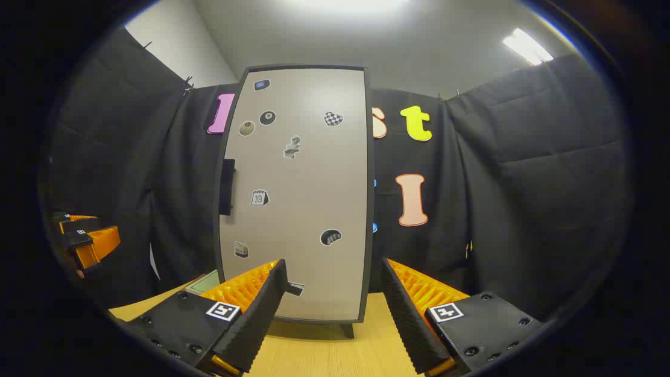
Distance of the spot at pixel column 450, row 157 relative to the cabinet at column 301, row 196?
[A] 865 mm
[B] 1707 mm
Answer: A
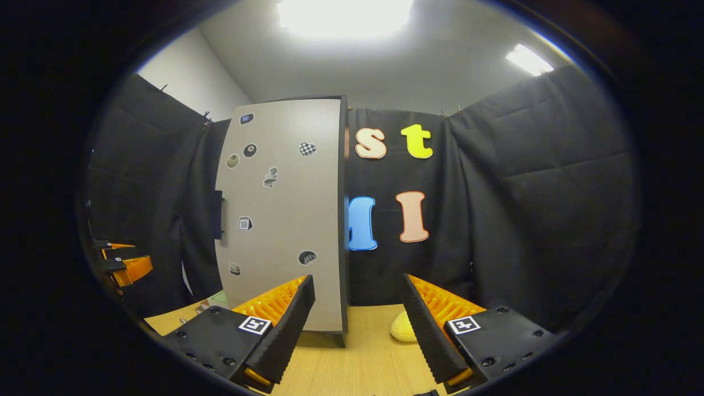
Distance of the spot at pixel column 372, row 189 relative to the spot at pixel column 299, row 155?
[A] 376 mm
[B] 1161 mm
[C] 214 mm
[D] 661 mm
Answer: D
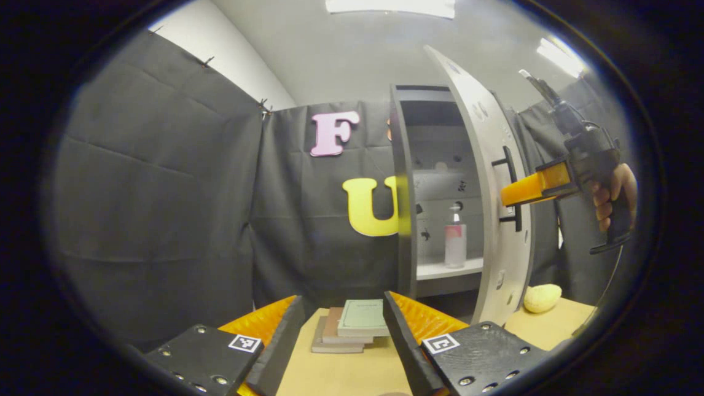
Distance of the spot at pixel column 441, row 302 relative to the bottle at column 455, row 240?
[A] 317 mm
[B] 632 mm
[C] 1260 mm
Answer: A
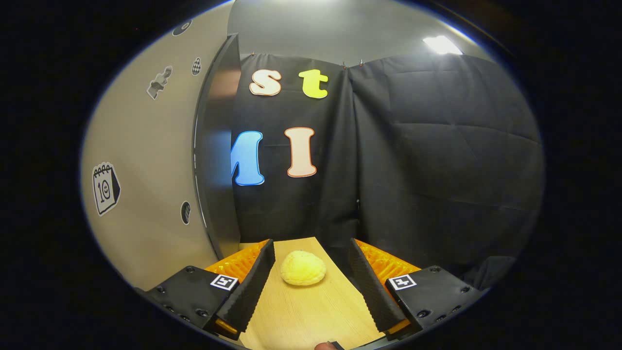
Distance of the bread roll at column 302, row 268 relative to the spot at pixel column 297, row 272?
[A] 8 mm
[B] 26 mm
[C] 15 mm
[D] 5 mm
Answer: B
